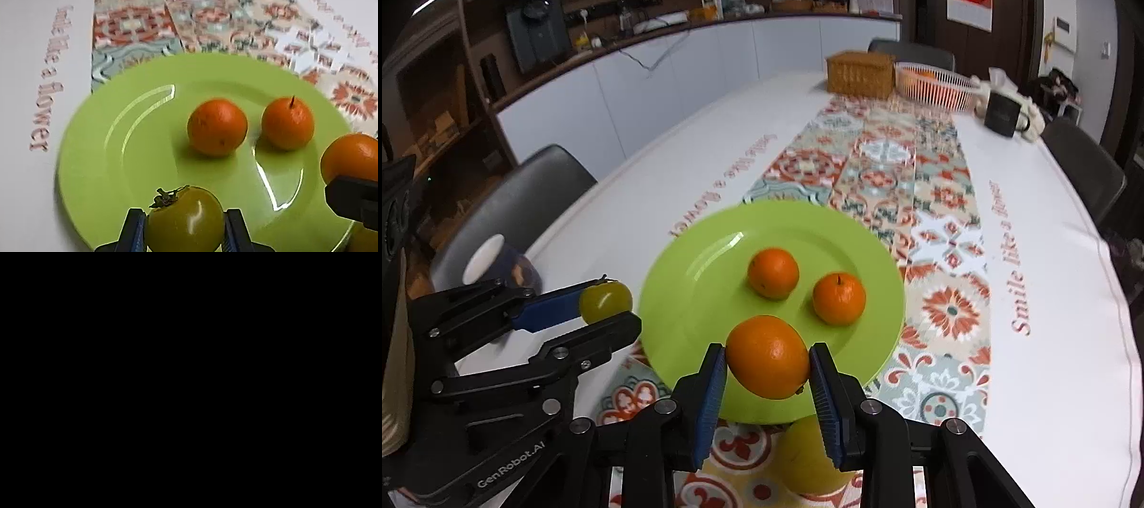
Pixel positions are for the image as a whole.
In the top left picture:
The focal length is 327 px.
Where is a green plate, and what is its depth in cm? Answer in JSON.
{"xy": [103, 147], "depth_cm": 23.4}
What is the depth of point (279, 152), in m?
0.241
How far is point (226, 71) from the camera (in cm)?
28.9
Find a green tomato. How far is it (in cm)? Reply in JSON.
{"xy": [186, 226], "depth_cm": 10.1}
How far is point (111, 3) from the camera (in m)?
0.428
